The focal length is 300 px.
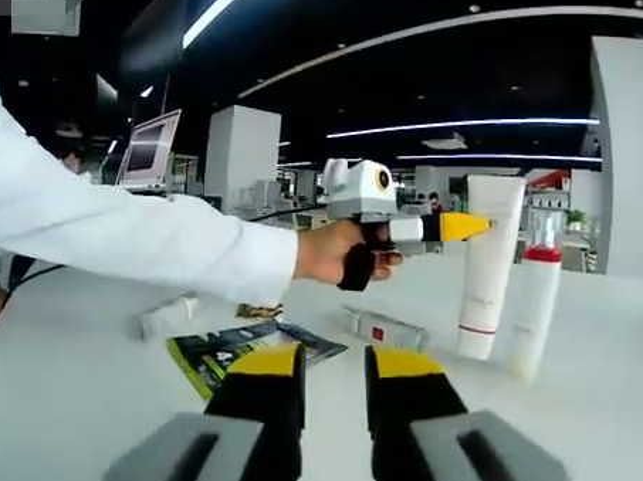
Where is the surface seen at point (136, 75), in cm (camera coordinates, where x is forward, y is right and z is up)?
(82.3, -69.1, 58.5)

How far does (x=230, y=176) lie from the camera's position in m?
4.71

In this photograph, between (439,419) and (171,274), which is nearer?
(439,419)

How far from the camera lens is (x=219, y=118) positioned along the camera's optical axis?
4.91 metres

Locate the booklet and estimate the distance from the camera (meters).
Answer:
[237, 346], 0.292 meters

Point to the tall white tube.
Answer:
(490, 261)

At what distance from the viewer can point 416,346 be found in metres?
0.29

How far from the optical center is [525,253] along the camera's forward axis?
0.761 feet

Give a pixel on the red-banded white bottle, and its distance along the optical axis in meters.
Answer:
(535, 311), 0.220 meters

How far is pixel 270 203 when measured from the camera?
4154mm

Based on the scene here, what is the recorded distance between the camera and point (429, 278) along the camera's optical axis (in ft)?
2.13

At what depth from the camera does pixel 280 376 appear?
92 mm

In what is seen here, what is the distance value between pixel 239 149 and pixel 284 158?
1405mm

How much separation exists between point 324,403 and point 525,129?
5.46 m

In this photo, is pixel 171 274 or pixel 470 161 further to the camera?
pixel 470 161

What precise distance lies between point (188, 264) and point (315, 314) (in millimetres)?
210

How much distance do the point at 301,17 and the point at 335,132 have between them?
314.0 centimetres

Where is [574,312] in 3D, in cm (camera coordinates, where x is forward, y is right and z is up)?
(37.1, 43.4, -13.8)

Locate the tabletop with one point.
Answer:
(620, 403)

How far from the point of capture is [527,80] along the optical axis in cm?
261.0

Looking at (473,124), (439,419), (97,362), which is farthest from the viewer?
(473,124)
